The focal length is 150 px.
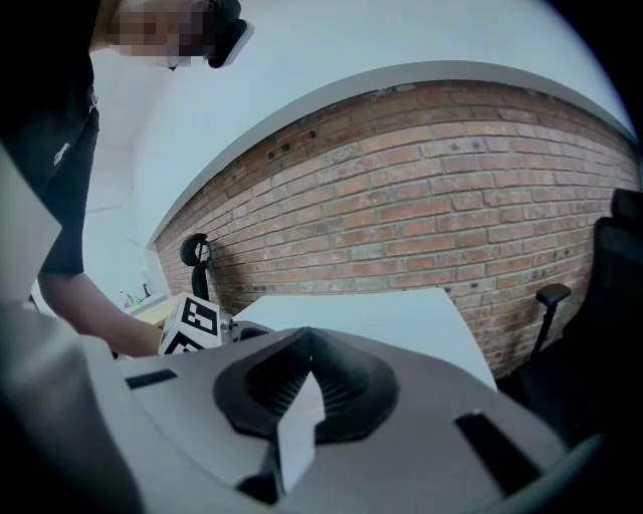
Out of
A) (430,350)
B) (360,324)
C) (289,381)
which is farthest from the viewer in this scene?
(360,324)

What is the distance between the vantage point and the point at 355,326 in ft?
1.27

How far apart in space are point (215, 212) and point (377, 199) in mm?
792

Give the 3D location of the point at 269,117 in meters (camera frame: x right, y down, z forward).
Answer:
(-0.162, -0.421, 0.362)

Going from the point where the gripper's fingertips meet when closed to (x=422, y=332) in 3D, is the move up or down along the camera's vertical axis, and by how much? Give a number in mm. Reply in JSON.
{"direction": "down", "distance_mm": 123}

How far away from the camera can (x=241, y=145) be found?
456 mm

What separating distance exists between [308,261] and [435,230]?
0.45m

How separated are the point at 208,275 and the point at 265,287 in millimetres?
524

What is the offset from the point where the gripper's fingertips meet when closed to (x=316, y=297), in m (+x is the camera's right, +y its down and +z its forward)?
(-0.016, 0.118, 0.493)

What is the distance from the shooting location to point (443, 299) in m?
0.37

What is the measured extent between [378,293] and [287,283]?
14.66 inches

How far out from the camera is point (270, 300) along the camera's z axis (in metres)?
0.66

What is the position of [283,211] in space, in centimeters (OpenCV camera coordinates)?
(-14.9, -16.8, 56.5)

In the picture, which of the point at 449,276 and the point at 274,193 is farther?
the point at 274,193

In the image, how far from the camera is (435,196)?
37.8cm

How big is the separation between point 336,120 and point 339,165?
0.519 ft

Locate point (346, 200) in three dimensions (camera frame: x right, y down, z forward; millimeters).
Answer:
(75, -177, 476)

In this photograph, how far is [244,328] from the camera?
0.24 metres

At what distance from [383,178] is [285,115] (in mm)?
365

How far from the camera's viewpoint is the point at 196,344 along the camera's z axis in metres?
0.13

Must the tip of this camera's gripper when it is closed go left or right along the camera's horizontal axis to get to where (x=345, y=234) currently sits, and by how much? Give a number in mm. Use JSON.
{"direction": "right", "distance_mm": 82}

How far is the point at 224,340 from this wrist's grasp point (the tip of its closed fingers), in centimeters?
18.0

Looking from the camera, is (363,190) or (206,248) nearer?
(363,190)

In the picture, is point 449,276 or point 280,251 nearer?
point 449,276

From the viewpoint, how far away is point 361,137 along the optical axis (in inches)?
15.84

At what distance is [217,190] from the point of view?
666mm

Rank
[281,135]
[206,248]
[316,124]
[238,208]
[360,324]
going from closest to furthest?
1. [360,324]
2. [316,124]
3. [281,135]
4. [238,208]
5. [206,248]
